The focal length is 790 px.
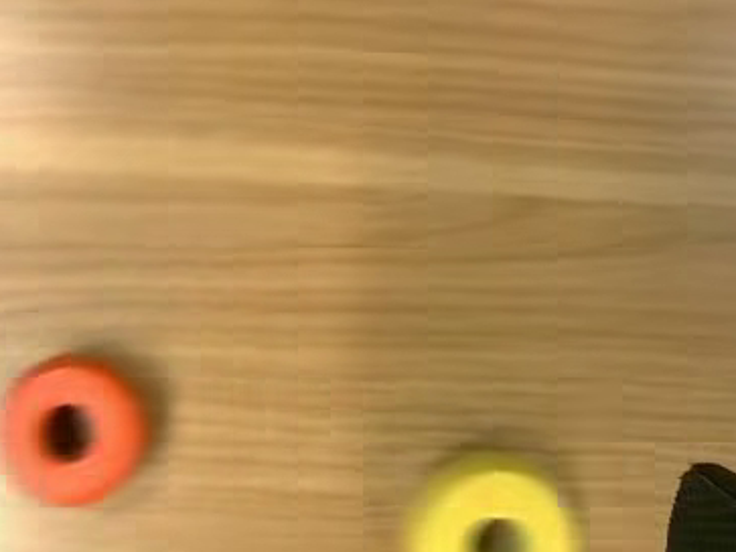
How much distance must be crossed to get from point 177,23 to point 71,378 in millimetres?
117

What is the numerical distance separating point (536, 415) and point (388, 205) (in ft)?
0.263

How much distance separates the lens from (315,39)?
25.3 cm

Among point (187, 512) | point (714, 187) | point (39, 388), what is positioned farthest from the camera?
point (714, 187)

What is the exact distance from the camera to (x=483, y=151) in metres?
0.258

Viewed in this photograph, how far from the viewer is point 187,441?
0.243m

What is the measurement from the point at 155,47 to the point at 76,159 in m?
0.044

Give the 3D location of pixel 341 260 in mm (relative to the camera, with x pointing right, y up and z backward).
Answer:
(-9, 5, -251)

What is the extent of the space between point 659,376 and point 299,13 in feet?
0.539

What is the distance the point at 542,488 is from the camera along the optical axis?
9.25 inches

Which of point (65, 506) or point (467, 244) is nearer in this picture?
point (65, 506)

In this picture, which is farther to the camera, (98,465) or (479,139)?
(479,139)

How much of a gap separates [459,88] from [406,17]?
29 millimetres

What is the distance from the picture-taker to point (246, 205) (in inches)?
9.76

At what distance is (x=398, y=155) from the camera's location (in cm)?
25.5

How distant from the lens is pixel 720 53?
10.61 inches

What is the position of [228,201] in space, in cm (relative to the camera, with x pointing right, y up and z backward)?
(-4.5, 2.4, -24.7)

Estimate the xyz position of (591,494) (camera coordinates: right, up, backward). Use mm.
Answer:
(68, -67, -257)

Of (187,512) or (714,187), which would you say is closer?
(187,512)

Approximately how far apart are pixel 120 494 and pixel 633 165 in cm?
19.3

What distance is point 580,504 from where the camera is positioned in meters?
0.257

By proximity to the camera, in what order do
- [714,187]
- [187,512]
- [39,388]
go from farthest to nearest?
1. [714,187]
2. [187,512]
3. [39,388]

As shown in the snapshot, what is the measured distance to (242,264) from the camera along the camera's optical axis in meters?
0.247
